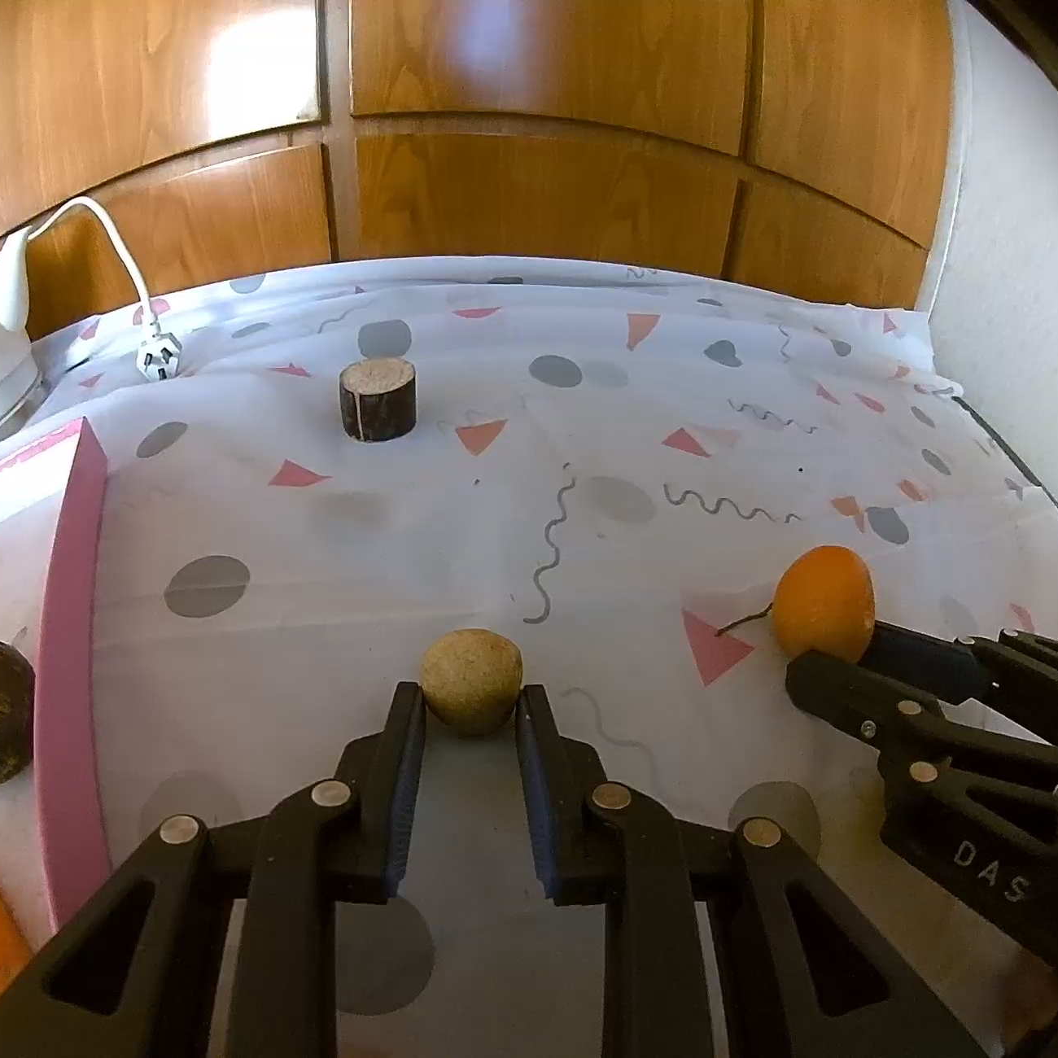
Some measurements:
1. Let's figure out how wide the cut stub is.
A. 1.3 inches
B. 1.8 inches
A
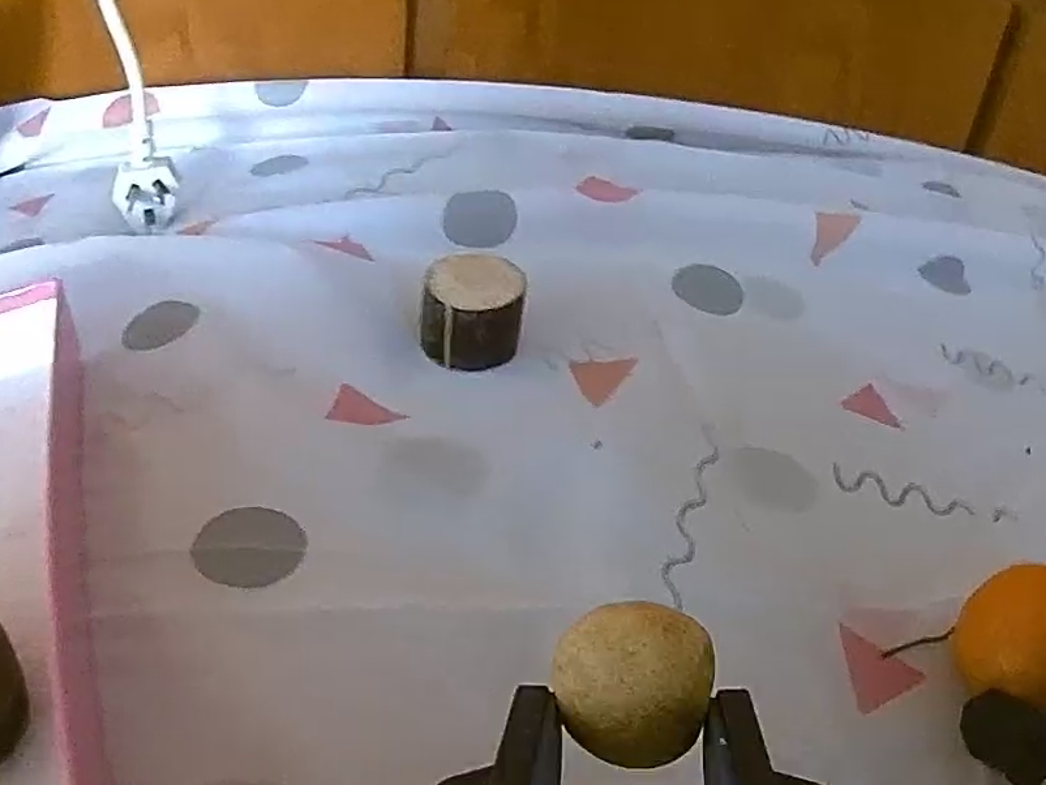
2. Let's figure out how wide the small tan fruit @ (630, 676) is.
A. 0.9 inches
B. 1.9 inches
A
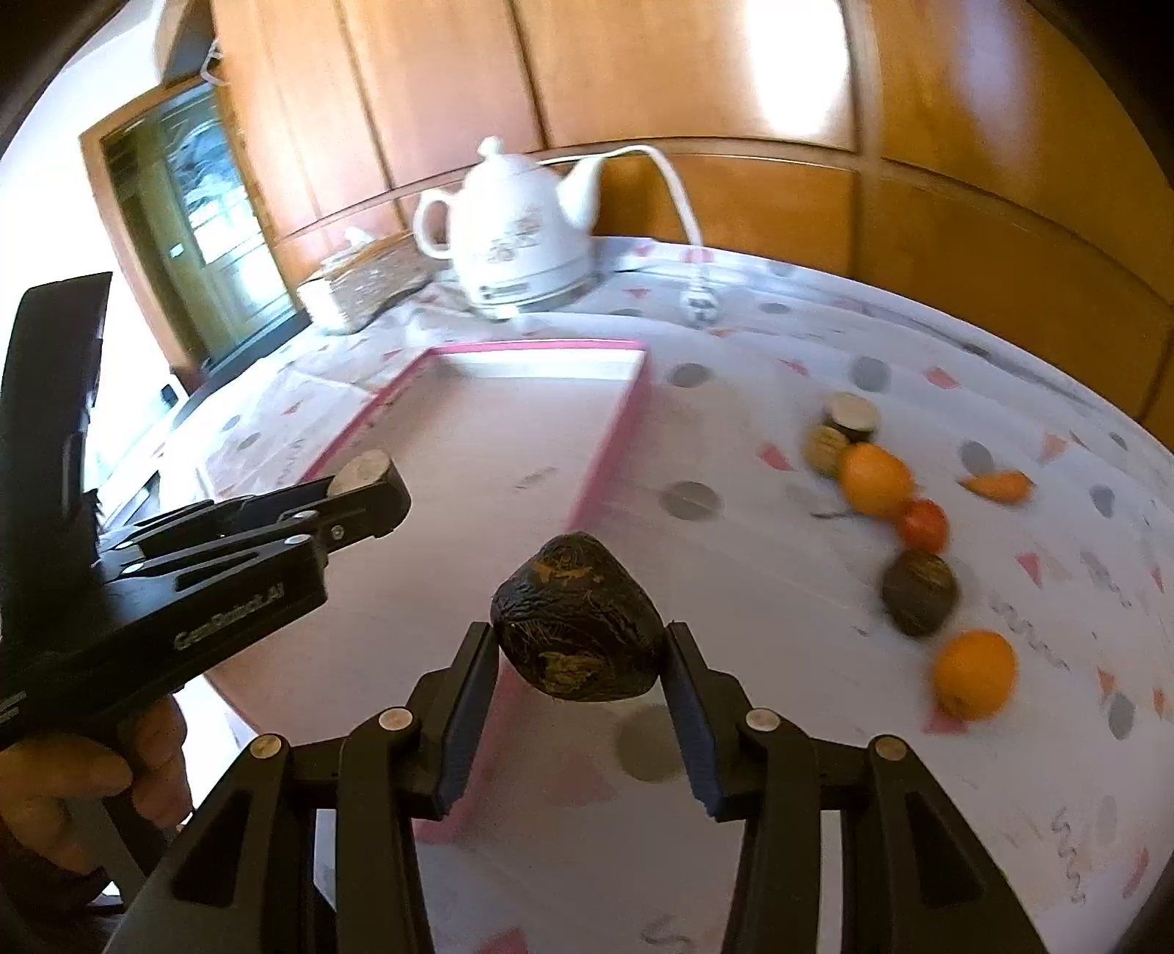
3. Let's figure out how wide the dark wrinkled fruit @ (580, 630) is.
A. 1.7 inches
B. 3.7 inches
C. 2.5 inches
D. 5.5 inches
A
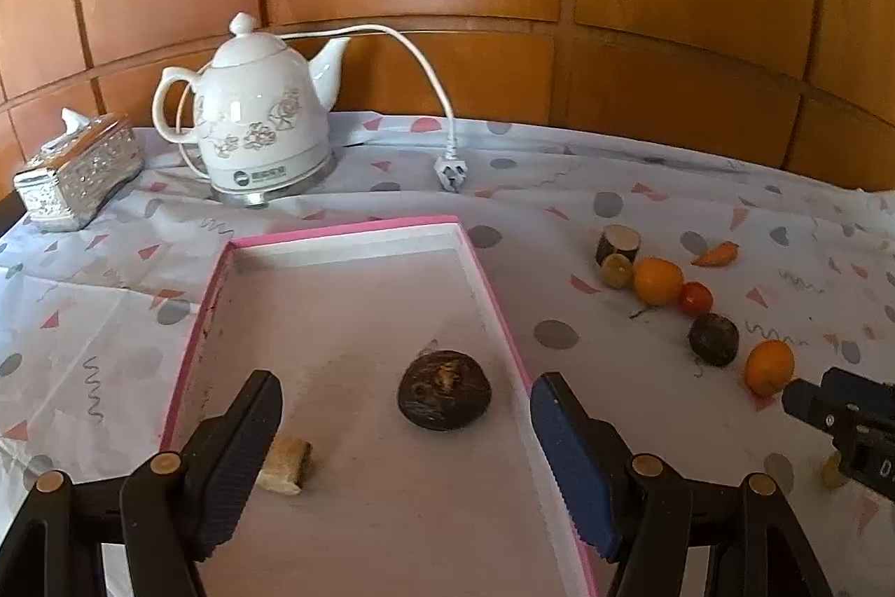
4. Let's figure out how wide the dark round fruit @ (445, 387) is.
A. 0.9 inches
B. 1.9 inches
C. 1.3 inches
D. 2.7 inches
B
